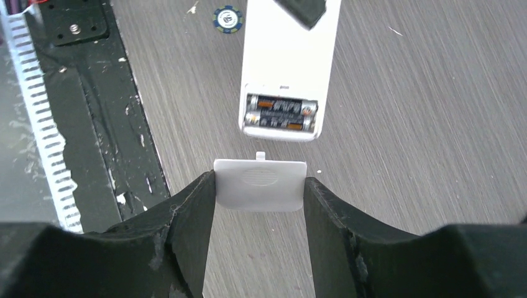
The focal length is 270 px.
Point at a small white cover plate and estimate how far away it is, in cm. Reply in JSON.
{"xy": [258, 183], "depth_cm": 14.9}
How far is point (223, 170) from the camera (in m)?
0.15
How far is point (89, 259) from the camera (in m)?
0.04
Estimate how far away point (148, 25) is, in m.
0.35
